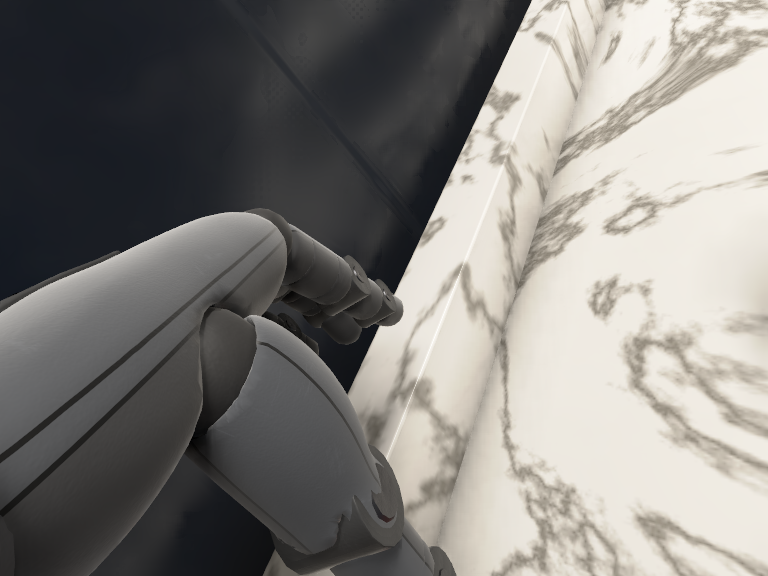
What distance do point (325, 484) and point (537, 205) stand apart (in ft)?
1.026

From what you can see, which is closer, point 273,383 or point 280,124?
point 273,383

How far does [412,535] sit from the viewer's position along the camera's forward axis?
11.1cm

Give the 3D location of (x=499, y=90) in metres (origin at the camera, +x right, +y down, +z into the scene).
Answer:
(0.100, -0.170, 0.401)

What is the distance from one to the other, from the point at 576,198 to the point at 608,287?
9.4 centimetres

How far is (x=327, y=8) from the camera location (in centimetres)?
34.5

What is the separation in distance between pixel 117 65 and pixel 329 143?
13.9 cm

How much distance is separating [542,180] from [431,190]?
9.8 centimetres

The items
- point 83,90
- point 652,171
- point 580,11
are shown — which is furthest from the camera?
point 580,11

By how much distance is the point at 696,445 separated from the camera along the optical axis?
0.203 meters

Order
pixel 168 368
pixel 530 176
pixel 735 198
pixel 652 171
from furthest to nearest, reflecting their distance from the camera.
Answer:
pixel 530 176, pixel 652 171, pixel 735 198, pixel 168 368

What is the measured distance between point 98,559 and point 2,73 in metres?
0.234

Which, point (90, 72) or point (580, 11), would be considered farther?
point (580, 11)

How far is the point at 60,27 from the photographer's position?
0.223m

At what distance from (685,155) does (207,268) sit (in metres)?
0.332

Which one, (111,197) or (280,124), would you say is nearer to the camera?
(111,197)

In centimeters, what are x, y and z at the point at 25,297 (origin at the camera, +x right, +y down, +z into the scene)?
(-5.7, 0.2, 7.4)

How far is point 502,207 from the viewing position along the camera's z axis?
0.319m

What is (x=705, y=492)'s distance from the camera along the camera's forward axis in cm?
19.1

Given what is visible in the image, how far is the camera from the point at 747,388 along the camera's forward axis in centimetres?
20.5

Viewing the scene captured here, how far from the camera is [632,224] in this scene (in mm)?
300

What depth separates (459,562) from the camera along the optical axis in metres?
0.234

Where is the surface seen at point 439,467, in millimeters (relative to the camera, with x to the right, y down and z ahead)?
(30, 98, 252)
